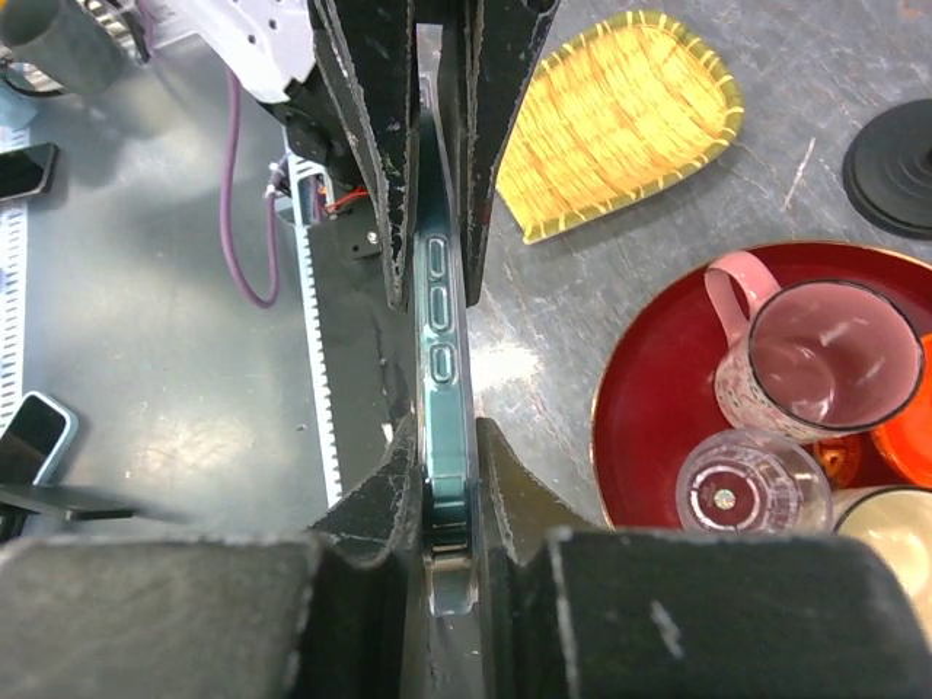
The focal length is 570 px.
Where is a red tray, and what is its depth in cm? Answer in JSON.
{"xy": [656, 399], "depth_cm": 43.8}
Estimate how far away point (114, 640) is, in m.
0.031
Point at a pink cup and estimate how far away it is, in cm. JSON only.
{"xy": [823, 363], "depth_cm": 40.2}
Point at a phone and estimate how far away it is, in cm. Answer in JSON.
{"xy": [26, 168], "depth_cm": 67.0}
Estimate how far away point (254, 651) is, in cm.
3.2
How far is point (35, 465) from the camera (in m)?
0.553
